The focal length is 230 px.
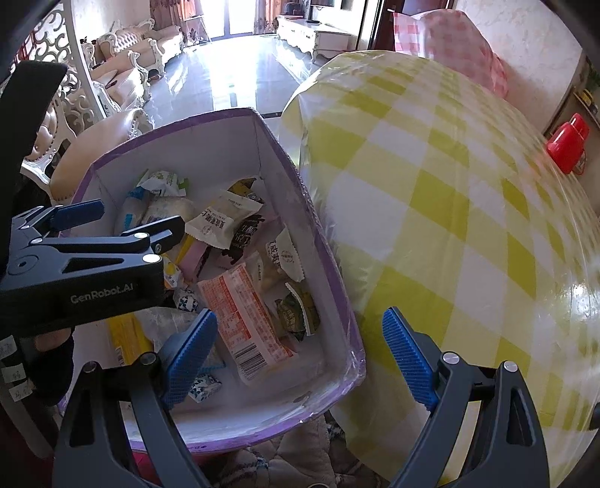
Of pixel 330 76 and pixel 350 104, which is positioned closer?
pixel 350 104

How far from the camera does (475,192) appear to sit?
0.183m

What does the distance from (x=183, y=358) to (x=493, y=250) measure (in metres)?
0.232

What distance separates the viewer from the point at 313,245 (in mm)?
165

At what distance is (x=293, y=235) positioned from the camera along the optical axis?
0.227 m

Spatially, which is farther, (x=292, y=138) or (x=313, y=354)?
(x=292, y=138)

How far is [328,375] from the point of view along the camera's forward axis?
19.0 cm

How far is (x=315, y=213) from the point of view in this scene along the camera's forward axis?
0.162m

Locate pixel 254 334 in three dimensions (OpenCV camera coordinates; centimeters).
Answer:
(-3.9, 7.1, 18.2)

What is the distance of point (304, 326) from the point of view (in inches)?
8.49

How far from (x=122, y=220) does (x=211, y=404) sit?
0.255m

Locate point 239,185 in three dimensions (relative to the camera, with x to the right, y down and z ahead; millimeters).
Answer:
(-79, -83, 282)

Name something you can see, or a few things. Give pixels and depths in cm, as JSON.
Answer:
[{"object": "yellow-and-white checked cloth", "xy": [468, 225], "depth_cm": 16.1}, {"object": "orange-printed pack", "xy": [243, 319], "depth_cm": 18.8}]

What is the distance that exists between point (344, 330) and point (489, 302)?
11.8cm

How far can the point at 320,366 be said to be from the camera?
208mm

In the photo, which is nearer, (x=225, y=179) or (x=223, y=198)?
(x=223, y=198)

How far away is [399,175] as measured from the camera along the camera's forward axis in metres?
0.178

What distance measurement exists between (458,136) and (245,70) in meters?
2.750
